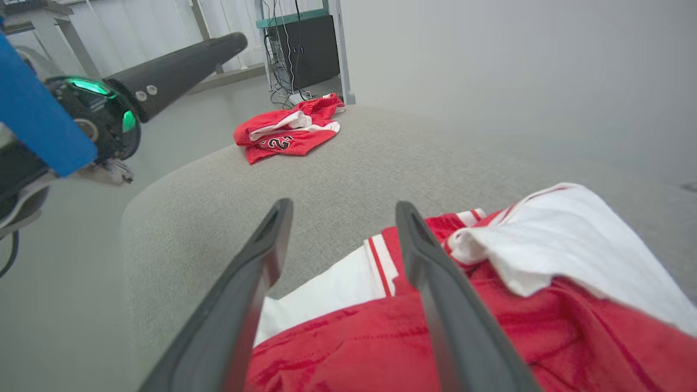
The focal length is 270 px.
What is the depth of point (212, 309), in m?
0.06
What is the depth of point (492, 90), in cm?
62.2
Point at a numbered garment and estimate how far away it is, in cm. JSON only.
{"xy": [286, 132], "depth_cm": 41.5}
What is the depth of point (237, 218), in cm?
29.1
